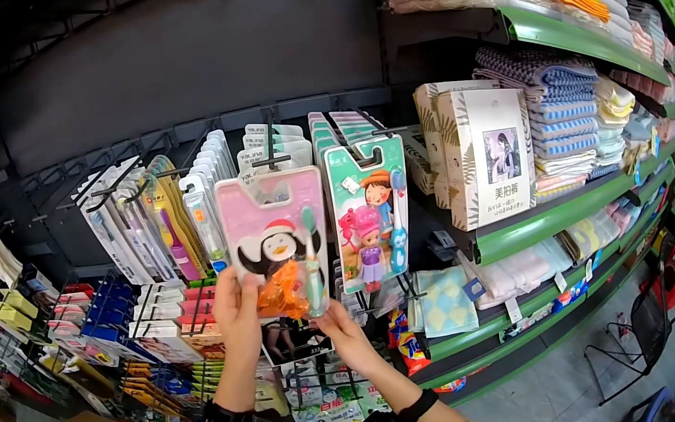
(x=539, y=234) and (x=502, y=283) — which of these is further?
(x=502, y=283)

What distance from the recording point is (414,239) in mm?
832

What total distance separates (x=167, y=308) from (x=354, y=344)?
0.426 metres

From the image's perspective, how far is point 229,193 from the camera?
0.852ft

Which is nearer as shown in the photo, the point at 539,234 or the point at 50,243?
the point at 539,234

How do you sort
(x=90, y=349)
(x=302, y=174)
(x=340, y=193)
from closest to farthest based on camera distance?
(x=302, y=174) → (x=340, y=193) → (x=90, y=349)

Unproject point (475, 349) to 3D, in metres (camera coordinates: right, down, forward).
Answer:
(0.472, 0.458, 0.807)

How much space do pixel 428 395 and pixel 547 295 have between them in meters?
0.540

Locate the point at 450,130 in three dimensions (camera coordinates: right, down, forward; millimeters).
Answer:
(144, -98, 335)

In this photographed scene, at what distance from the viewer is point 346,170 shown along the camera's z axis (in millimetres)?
321

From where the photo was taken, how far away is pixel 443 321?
1.871ft

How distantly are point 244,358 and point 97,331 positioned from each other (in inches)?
18.11

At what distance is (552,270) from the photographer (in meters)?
0.629

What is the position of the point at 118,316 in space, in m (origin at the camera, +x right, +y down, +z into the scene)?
(-0.487, 0.258, 0.495)

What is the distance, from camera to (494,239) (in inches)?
14.06

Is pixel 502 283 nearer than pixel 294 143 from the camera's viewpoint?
No

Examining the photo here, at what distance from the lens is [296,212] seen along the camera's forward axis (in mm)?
284

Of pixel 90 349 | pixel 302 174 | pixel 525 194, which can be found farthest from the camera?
pixel 90 349

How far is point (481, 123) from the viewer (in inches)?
12.79

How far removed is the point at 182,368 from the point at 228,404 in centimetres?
59.3

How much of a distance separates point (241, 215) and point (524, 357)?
5.237 feet

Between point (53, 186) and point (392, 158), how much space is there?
0.657 meters

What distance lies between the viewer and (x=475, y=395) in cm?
124.8
